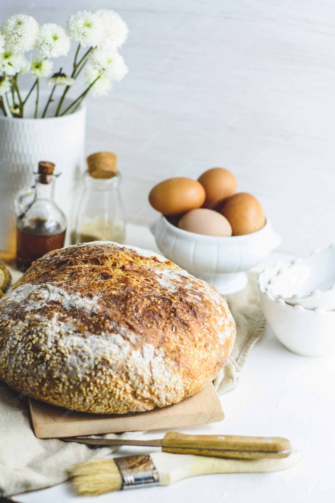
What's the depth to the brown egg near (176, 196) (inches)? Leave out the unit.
30.0
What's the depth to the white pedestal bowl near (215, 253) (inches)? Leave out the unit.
29.3
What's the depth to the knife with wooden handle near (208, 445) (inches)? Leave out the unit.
21.9
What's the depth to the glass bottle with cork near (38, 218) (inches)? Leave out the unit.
30.8
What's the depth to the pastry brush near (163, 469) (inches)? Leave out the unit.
21.5
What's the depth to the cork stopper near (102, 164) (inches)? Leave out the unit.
32.3
